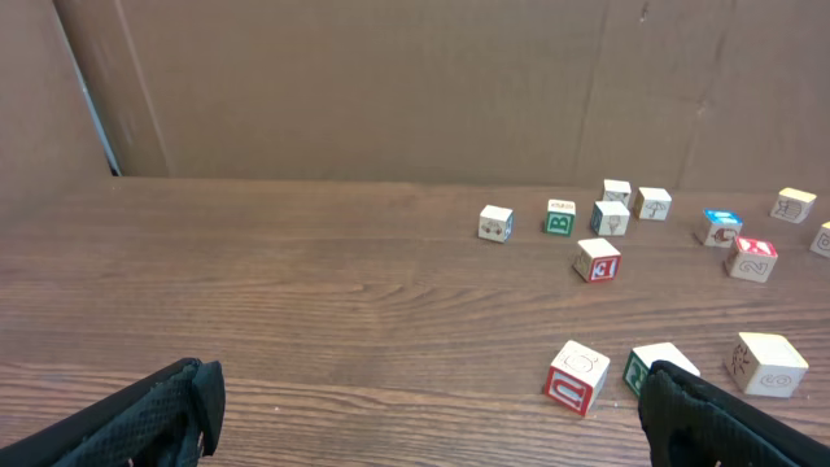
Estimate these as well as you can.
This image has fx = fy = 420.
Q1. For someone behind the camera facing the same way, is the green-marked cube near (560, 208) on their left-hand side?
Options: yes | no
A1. no

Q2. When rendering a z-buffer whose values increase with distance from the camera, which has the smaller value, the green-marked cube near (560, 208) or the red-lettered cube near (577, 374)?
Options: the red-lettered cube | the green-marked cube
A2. the red-lettered cube

